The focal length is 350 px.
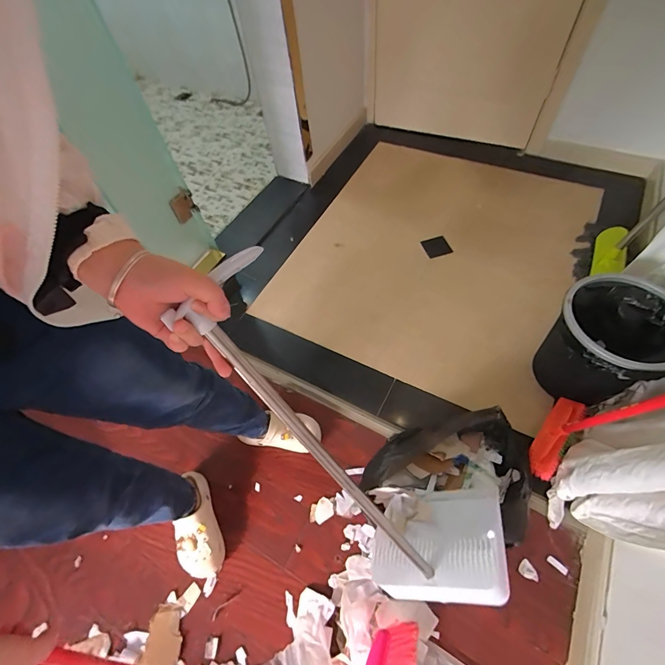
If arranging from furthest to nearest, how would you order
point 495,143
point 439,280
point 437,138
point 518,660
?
1. point 437,138
2. point 495,143
3. point 439,280
4. point 518,660

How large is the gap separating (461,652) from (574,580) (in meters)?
0.293

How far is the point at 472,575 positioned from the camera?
1.889 ft

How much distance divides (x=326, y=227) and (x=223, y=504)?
1142mm

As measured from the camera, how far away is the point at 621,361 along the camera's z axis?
0.737m

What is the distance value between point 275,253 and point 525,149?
1.178 m

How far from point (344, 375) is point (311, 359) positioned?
128 mm

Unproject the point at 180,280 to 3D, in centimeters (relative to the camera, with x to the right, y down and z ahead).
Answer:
(-14.1, -4.8, 32.7)

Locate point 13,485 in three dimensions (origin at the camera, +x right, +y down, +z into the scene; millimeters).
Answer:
(-406, 195, 448)

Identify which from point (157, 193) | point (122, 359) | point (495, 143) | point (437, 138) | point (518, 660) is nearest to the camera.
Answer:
point (122, 359)

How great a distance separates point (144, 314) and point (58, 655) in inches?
13.80

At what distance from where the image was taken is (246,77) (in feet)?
6.627

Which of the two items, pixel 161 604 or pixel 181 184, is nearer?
pixel 161 604

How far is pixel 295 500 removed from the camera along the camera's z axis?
0.944m

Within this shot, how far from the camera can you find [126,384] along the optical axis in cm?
52.4

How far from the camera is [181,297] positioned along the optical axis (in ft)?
1.084

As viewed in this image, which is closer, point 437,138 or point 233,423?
point 233,423

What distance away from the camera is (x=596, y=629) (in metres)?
0.702

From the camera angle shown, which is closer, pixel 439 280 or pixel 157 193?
pixel 157 193

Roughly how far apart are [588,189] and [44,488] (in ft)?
5.958

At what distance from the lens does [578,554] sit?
800 millimetres

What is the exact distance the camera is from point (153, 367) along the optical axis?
556mm

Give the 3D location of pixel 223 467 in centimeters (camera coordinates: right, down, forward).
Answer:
(-30.9, 38.3, 100.1)
